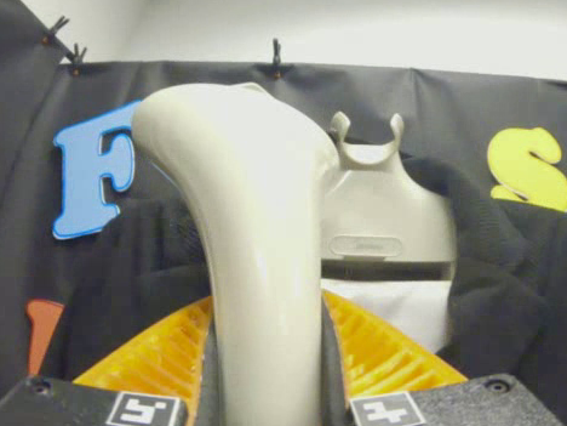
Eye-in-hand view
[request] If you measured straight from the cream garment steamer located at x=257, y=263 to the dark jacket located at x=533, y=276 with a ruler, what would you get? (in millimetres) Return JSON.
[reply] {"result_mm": 203}
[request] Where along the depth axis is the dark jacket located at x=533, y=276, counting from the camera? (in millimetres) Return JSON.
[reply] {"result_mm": 222}
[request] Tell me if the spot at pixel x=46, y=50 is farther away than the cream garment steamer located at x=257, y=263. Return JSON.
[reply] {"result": true}
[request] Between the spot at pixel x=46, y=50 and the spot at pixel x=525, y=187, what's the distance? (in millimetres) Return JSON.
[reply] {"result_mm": 1288}
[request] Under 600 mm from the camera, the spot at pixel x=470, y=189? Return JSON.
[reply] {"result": true}
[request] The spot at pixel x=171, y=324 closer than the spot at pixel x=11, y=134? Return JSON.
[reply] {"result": true}
